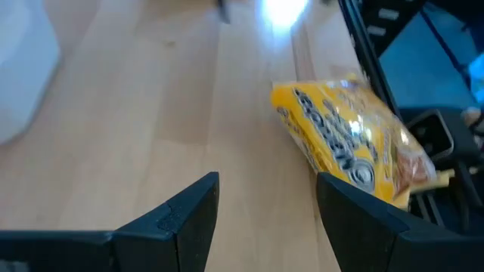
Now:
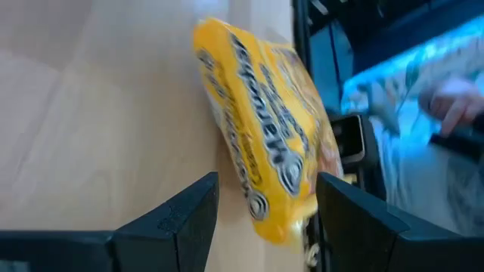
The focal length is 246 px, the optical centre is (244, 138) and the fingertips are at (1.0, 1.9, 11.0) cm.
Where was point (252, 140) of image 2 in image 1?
[323, 157]
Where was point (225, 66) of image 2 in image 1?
[293, 111]
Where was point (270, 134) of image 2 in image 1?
[337, 149]
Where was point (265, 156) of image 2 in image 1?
[335, 165]
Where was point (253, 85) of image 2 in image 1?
[317, 118]
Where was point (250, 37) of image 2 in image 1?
[311, 85]
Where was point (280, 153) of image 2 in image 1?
[348, 161]
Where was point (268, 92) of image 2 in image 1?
[332, 119]
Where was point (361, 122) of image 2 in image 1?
[443, 119]
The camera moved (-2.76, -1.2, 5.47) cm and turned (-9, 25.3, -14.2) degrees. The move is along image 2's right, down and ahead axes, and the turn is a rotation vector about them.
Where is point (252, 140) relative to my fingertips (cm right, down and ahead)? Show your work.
Match in image 1: (323, 157)
Lens distortion: small
Without the rotation = (323, 157) rotated by (9, -25.3, 14.2) degrees = (210, 123)
Parallax in x = 210 - 252 = -42 px
Pixels from centre = 210 - 244 = -34 px
Depth = (focal length × move right - pixels from centre × move ahead) / parallax = (246 × (-2.76) - (-34) × 5.47) / (-42) = (-678.96 - (-185.98)) / (-42) = -492.98 / (-42) = 11.7 cm
Right of the camera = (x - centre x) × depth / focal length = (252 - 244) × 11.7 / 246 = 0.4 cm
Down from the camera = (y - centre y) × depth / focal length = (140 - 138) × 11.7 / 246 = 0.1 cm
From the fingertips = (right, down, depth) - fingertips = (0.4, 0.1, 11.7) - (1.0, 1.9, 11.0) = (-0.6, -1.8, 0.7) cm
Between the fingers? maybe
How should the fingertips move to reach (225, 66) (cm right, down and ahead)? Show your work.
Match in image 1: (293, 111)
Lens distortion: small
Without the rotation = (293, 111) rotated by (9, -25.3, 14.2) degrees = (194, 70)
Parallax in x = 194 - 225 = -31 px
Pixels from centre = 194 - 244 = -50 px
Depth = (focal length × move right - pixels from centre × move ahead) / parallax = (246 × (-2.76) - (-50) × 5.47) / (-31) = (-678.96 - (-273.5)) / (-31) = -405.46 / (-31) = 13.1 cm
Right of the camera = (x - centre x) × depth / focal length = (225 - 244) × 13.1 / 246 = -1.0 cm
Down from the camera = (y - centre y) × depth / focal length = (66 - 138) × 13.1 / 246 = -3.8 cm
From the fingertips = (right, down, depth) - fingertips = (-1.0, -3.8, 13.1) - (1.0, 1.9, 11.0) = (-2.0, -5.7, 2.1) cm
Between the fingers? no
